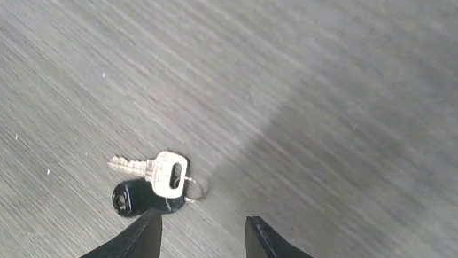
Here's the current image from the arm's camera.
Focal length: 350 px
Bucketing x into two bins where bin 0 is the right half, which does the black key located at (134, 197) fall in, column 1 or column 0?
column 1
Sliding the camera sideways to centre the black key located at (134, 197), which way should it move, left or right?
left
